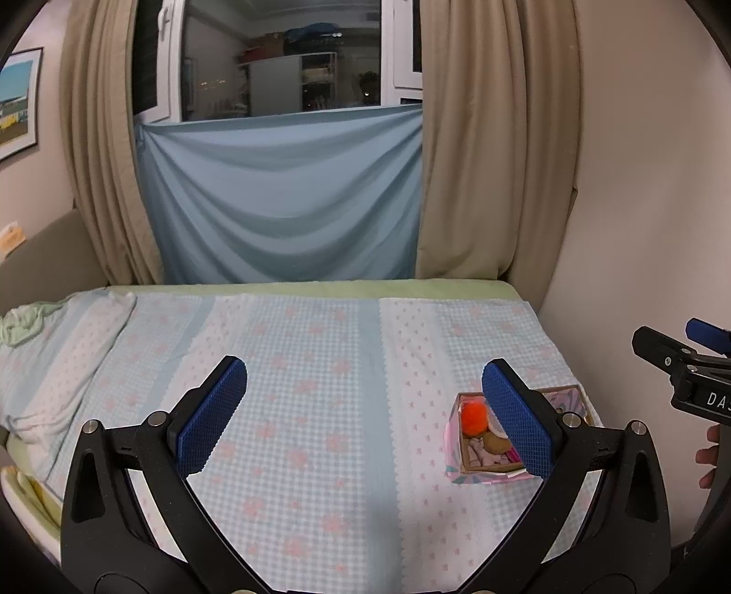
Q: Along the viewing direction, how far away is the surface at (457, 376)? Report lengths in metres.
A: 0.620 m
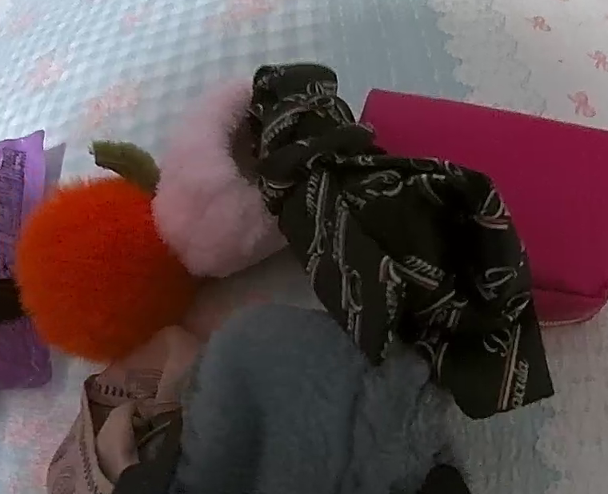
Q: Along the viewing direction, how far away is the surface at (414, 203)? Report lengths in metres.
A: 0.090 m
